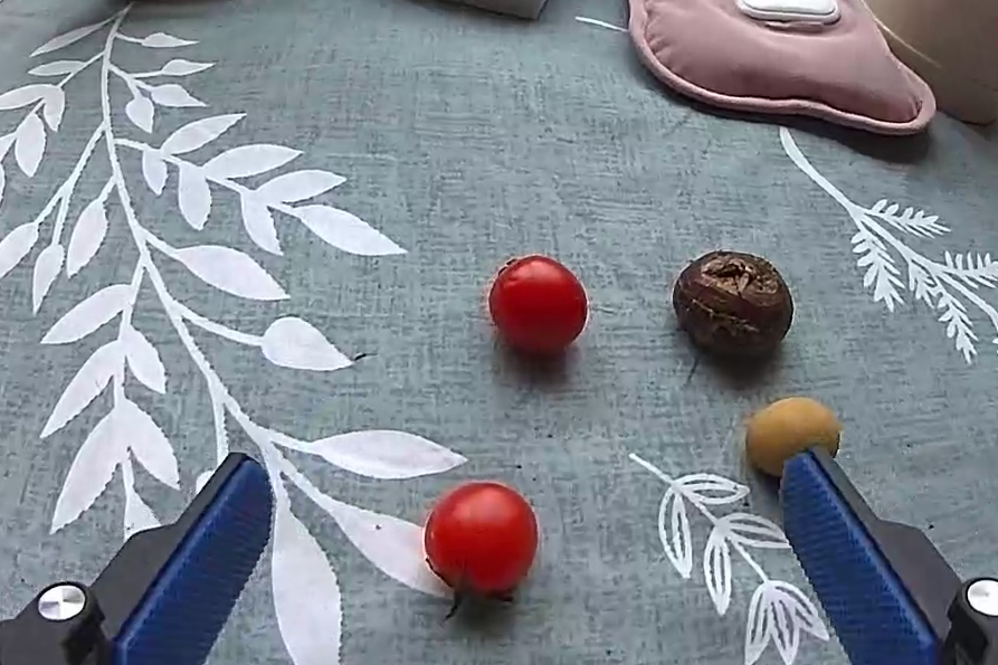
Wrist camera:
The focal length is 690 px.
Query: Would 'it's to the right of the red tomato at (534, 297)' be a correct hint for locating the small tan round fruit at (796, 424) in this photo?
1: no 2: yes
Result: 2
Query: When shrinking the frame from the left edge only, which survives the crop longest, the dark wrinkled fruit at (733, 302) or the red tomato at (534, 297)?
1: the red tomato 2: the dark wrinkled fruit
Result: 2
